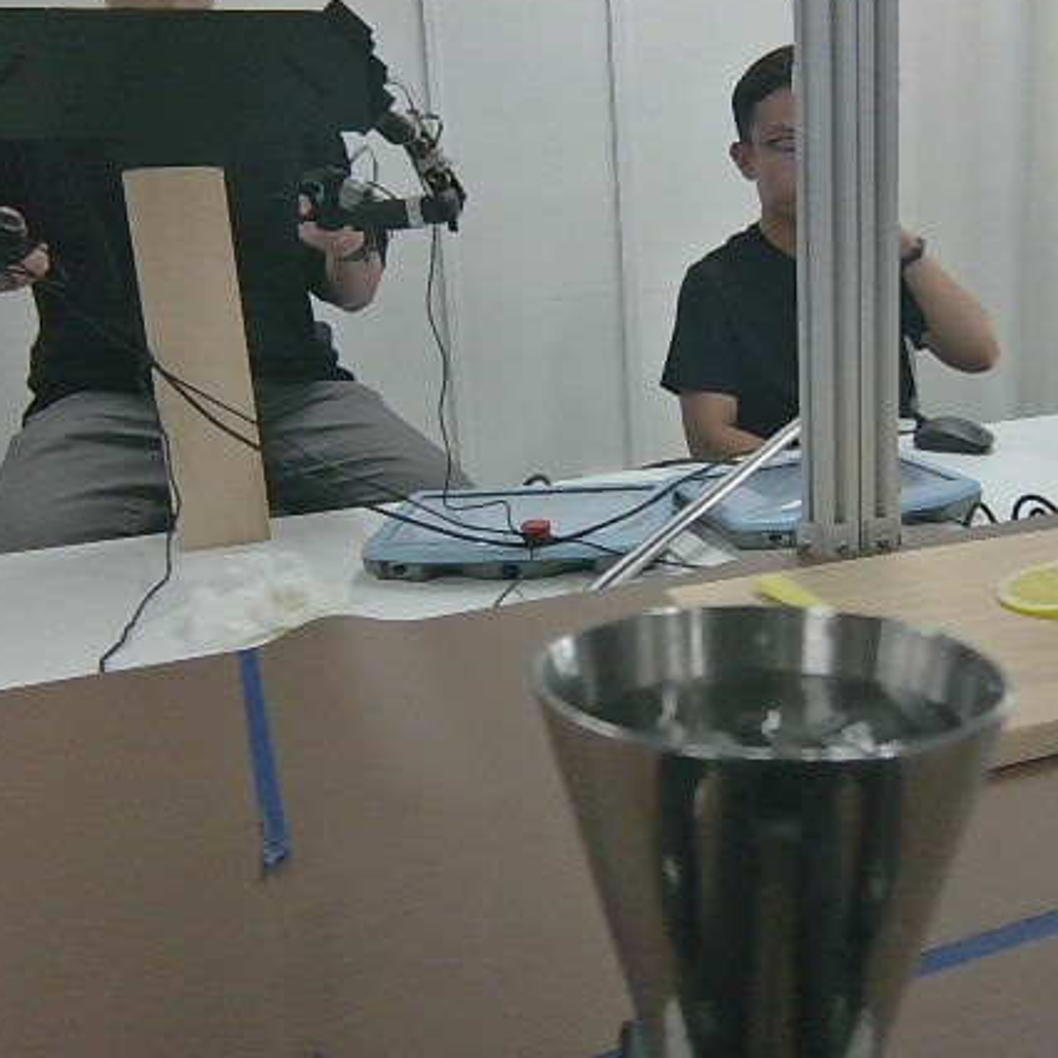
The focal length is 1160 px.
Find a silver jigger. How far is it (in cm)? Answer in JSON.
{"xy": [770, 765], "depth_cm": 12.5}
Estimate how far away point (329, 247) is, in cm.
151.3
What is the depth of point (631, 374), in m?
2.792
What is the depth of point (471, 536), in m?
1.125
